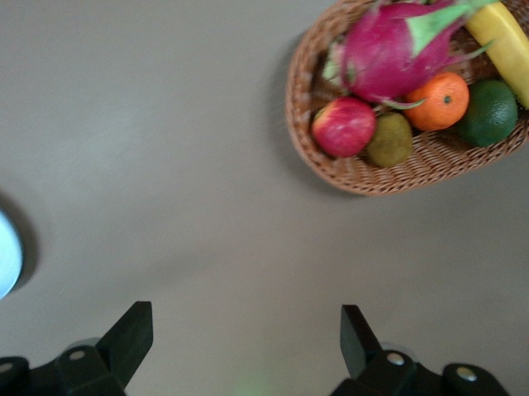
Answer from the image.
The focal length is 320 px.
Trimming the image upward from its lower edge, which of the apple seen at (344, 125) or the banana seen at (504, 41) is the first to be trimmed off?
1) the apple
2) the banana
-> 1) the apple
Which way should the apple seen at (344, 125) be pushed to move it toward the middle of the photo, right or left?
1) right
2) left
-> 2) left
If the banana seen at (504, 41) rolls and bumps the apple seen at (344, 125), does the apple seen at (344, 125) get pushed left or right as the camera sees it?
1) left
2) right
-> 1) left
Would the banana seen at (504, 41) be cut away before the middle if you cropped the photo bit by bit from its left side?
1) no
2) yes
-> 1) no
